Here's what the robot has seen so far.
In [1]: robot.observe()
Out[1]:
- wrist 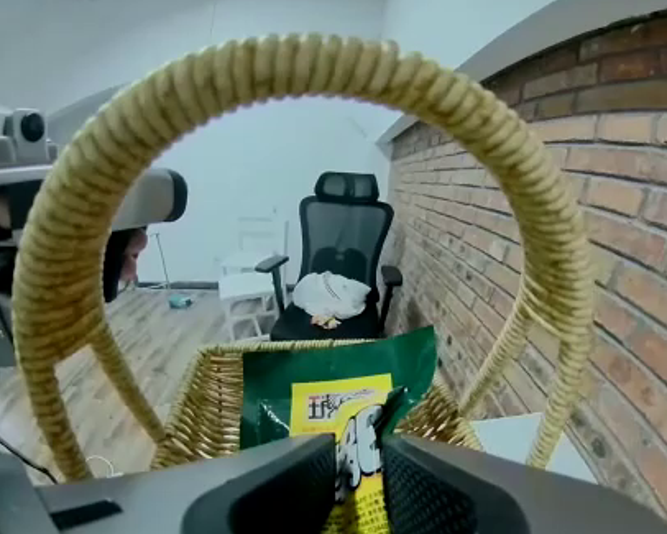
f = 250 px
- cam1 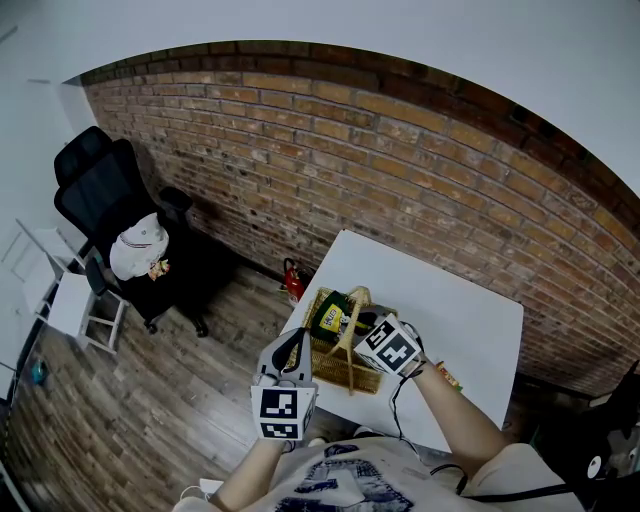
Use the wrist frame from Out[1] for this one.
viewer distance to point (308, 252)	1.415 m
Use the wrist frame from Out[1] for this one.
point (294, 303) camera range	1.333 m
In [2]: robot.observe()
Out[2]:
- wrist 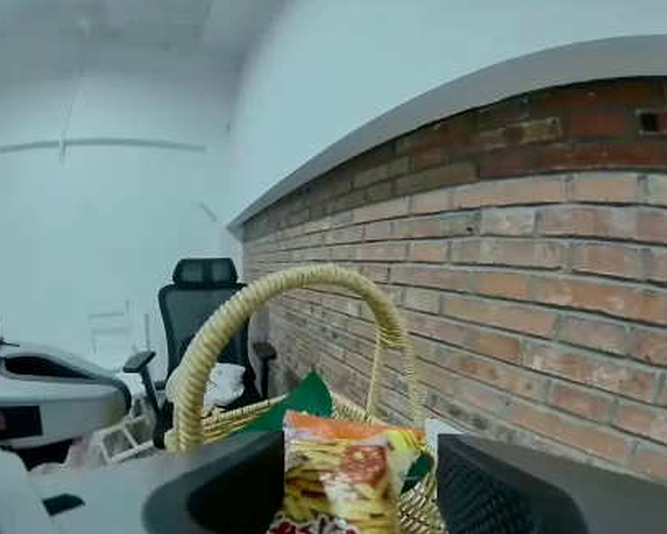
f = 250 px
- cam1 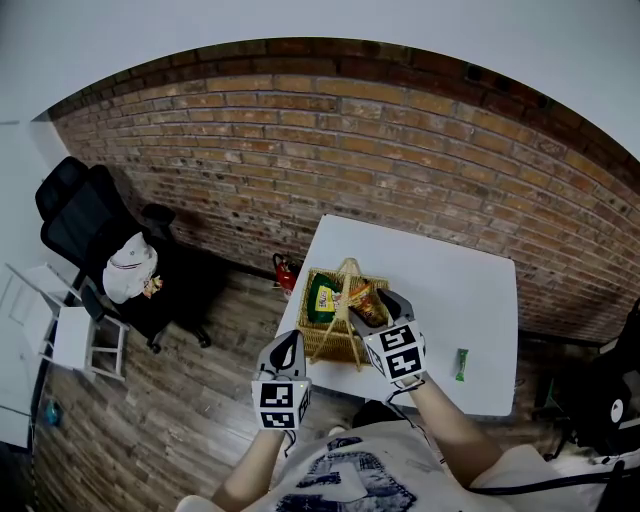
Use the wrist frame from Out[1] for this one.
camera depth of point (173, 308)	2.149 m
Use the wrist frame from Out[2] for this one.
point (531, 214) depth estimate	0.373 m
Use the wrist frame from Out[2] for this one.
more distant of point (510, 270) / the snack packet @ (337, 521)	point (510, 270)
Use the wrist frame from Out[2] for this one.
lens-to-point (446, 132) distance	0.534 m
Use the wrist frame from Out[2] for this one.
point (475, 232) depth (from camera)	0.466 m
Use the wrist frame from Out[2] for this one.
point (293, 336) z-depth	1.179 m
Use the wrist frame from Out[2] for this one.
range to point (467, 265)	0.478 m
